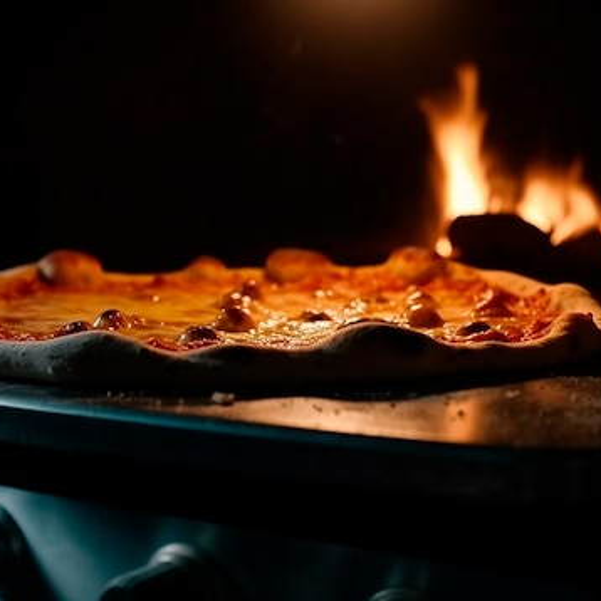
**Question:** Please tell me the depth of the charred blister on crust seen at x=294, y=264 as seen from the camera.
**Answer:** about 102.1 cm

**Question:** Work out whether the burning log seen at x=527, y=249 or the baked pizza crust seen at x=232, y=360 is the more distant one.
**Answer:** the burning log

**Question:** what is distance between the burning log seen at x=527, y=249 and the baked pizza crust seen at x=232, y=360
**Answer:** about 36.6 cm

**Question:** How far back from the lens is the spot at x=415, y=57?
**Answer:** about 108.1 cm

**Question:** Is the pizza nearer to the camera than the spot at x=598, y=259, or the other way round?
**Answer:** the pizza

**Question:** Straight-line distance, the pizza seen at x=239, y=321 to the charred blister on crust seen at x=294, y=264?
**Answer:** about 19.0 cm

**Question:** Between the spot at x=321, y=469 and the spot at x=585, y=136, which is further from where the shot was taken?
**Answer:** the spot at x=585, y=136

